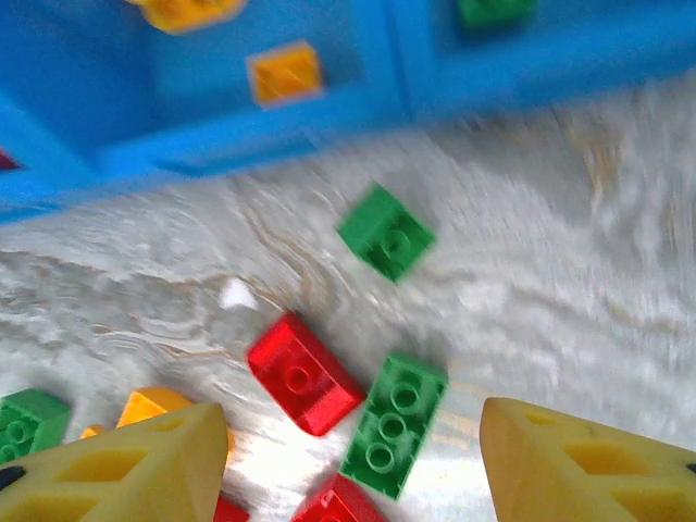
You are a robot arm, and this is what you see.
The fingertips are 5.1 inches off the table.
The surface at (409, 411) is 0.8 inches above the table.
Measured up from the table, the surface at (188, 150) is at 2.1 inches.
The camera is 8.7 inches above the table.
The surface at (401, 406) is 0.8 inches above the table.
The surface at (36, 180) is 2.2 inches above the table.
